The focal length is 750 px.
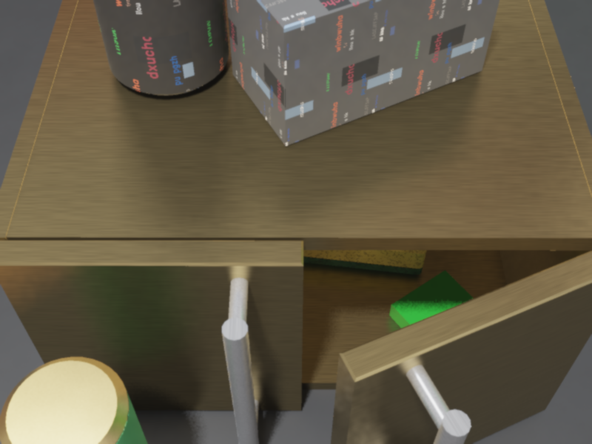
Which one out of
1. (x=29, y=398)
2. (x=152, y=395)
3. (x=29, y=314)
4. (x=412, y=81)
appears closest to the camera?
(x=29, y=398)

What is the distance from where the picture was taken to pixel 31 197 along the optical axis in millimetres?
354

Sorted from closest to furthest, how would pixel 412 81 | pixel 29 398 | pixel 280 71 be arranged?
1. pixel 29 398
2. pixel 280 71
3. pixel 412 81

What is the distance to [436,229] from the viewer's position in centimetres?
34.2

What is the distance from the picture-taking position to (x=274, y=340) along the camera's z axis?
382mm

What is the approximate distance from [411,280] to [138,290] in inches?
8.45

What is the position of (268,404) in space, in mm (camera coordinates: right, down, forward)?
(-16, 108, 441)

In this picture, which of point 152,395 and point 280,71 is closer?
point 280,71

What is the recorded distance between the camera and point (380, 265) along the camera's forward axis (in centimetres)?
49.9

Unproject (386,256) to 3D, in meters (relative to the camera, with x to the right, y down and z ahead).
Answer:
(0.059, 0.023, 0.489)

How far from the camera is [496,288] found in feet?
1.624

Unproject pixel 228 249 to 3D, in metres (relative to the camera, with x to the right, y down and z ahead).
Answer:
(-0.030, 0.012, 0.335)

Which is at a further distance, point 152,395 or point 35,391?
point 152,395

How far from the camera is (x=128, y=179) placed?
14.21 inches

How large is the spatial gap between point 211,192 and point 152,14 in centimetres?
8.8

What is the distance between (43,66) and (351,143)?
6.98 inches

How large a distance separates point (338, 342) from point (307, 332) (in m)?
0.021

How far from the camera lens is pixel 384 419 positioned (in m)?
0.342

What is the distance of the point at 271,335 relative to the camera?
1.241ft

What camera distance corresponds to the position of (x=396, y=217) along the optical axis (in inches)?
13.64

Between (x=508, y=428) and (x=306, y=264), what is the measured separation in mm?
164

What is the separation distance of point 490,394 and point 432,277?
0.130 metres

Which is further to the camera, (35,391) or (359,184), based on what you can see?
(359,184)
